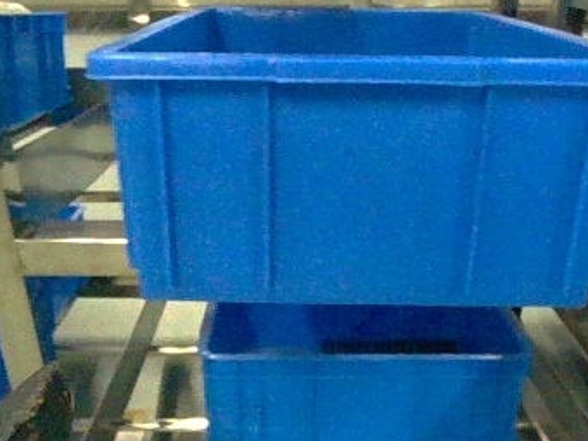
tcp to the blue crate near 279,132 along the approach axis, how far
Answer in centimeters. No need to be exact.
33 cm.

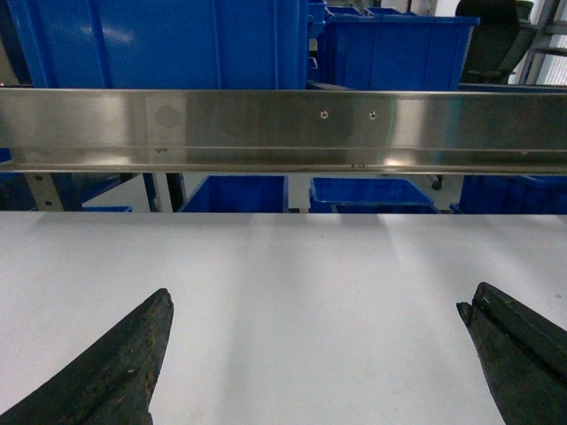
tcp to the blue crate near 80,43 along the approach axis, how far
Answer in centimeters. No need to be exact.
36 cm.

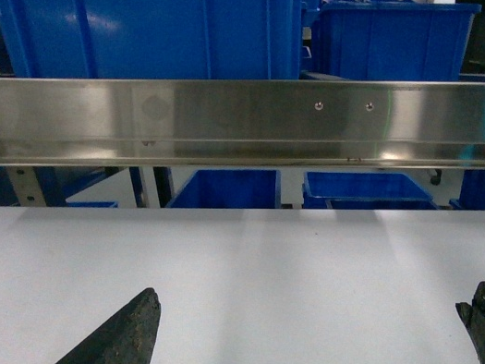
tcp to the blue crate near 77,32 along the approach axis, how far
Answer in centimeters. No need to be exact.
36 cm.

